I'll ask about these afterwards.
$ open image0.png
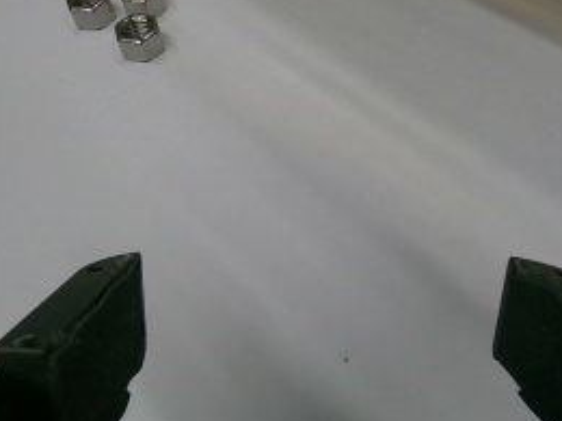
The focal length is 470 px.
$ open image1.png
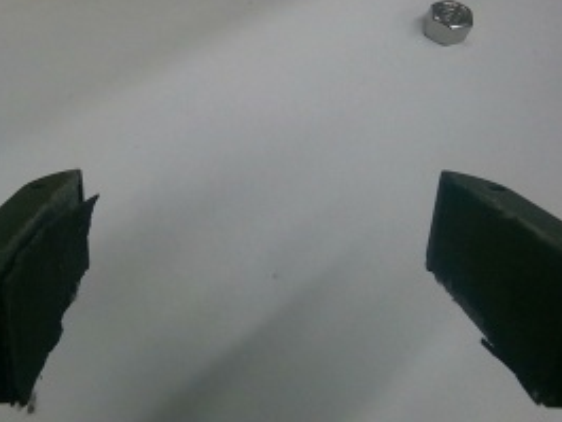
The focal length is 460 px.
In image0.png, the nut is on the left.
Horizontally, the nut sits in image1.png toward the right.
